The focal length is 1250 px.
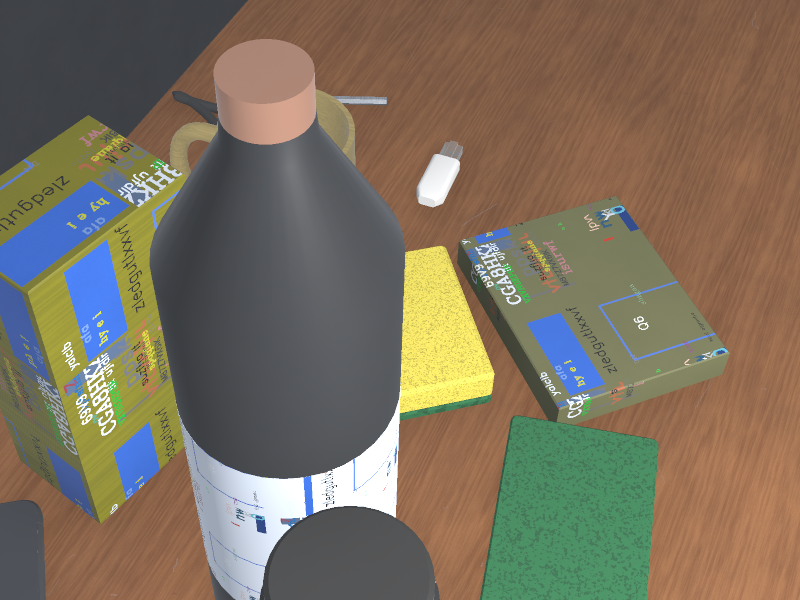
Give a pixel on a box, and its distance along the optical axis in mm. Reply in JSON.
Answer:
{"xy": [589, 311], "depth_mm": 693}

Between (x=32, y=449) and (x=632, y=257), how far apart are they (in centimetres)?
34.6

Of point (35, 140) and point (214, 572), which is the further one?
point (35, 140)

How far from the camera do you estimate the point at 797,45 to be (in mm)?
883

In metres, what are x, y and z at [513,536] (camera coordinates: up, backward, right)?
(-0.111, -0.588, 0.053)

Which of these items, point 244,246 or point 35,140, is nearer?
point 244,246

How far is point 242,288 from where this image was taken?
397mm

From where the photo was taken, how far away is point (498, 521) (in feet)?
1.944

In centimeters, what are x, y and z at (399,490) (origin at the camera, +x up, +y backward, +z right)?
(-9.8, -64.0, 0.0)

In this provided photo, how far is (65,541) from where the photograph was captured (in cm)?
61.7

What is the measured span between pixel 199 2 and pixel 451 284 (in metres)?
0.976

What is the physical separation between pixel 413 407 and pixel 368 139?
221mm

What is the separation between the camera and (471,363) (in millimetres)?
662

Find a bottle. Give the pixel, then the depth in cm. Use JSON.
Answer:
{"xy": [279, 318], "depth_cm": 40.0}

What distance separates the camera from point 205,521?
524mm

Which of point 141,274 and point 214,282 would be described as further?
point 141,274

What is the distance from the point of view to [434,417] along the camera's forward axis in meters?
0.670

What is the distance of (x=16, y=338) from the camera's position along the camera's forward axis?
1.740 feet

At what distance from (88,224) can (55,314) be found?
0.039 meters
